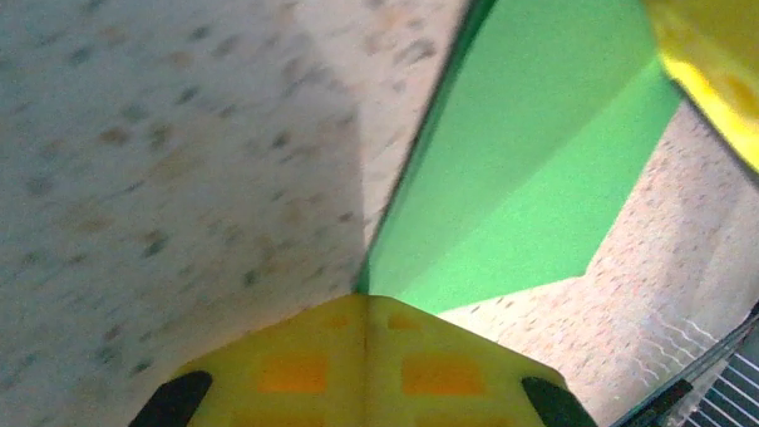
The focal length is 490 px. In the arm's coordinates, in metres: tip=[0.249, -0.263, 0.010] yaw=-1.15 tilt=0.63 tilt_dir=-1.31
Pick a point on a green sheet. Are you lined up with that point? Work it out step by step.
Green sheet: pixel (551, 113)
Spot straight below the gripper: (359, 317)
Error right in the image ~ 0.048 m
Error up in the image ~ 0.030 m
Image right, in the arm's axes = (cos(yaw), sin(yaw)) = (cos(-1.15), sin(-1.15)) = (0.408, -0.913)
Image up, in the arm's axes = (-sin(yaw), cos(yaw)) = (0.913, 0.408)
Move = error right * image right + error up * image up = 0.048 * (0.408, -0.913) + 0.030 * (0.913, 0.408) = (0.047, -0.032) m
Target = tip + move = (0.249, -0.263) + (0.047, -0.032) = (0.296, -0.295) m
Length of the move = sqrt(0.047**2 + (-0.032)**2) = 0.057 m
Lined up (within 0.02 m)? 0.057 >= 0.02, so no
